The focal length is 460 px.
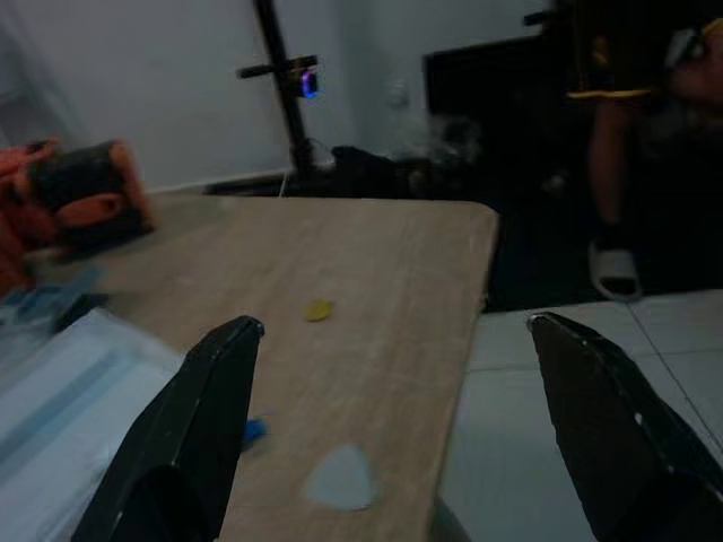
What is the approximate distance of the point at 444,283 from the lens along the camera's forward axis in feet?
1.030

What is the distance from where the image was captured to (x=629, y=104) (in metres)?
1.014

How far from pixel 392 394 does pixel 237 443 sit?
17.4 cm

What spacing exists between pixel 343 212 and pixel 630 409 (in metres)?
0.354

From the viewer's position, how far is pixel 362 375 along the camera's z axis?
26.8cm

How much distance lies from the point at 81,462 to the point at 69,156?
30.4cm

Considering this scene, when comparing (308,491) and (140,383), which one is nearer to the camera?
(308,491)

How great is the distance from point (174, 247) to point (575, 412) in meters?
0.403

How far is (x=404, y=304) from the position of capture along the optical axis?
30.6 centimetres

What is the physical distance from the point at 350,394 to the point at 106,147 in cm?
34.2

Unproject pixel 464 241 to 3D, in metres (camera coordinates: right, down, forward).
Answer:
(0.075, -0.022, 0.345)

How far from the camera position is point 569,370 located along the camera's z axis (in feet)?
0.302

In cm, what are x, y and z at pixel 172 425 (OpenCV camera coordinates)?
(-3.0, 2.4, 7.1)

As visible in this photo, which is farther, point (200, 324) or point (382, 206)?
point (382, 206)

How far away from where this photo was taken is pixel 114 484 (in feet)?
0.206

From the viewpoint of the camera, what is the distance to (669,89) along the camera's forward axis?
937 mm

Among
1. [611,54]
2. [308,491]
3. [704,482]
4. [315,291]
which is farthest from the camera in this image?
[611,54]

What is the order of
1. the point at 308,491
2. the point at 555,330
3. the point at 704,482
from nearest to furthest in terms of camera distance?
the point at 704,482 < the point at 555,330 < the point at 308,491

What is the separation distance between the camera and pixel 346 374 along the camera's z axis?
270 millimetres

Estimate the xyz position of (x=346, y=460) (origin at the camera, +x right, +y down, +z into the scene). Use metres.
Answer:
(-0.010, 0.095, 0.228)

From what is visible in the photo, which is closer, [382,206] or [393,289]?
[393,289]

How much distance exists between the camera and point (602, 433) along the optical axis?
79 millimetres

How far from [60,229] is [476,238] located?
368mm
